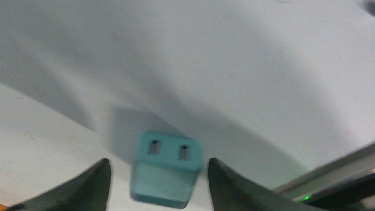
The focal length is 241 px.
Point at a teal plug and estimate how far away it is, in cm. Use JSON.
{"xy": [165, 167], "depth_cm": 13.6}
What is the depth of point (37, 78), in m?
0.134
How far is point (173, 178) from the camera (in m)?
0.140
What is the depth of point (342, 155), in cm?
14.8
